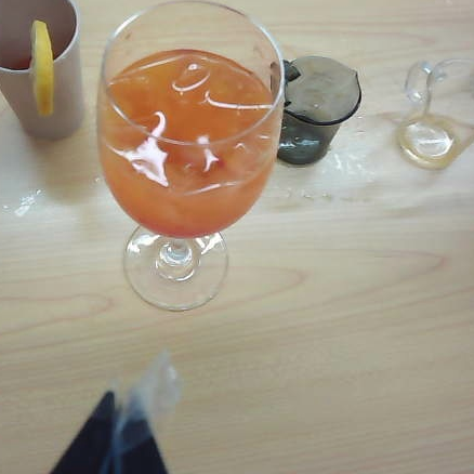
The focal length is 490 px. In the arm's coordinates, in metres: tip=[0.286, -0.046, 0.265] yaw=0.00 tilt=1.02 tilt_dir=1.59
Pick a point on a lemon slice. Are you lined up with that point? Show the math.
Lemon slice: at (42, 67)
Going straight down, the gripper lands at: (161, 467)
Error right in the picture ≈ -0.067 m
Error up in the picture ≈ 0.193 m
Picture right, in the arm's axes = (cos(yaw), sin(yaw)) = (cos(0.00), sin(0.00)) = (1.000, 0.000)
Picture up, in the arm's axes = (-sin(yaw), cos(yaw)) = (0.000, 1.000)
Move = error right · picture right + error up · picture up = -0.067 · (1.000, 0.000) + 0.193 · (0.000, 1.000) = (-0.067, 0.193) m
Goal = tip + move = (0.286, -0.046) + (-0.067, 0.193) = (0.219, 0.147) m
Length of the move = √((-0.067)² + 0.193²) = 0.204 m
Lined up (within 0.02 m)? 0.204 ≥ 0.02, so no
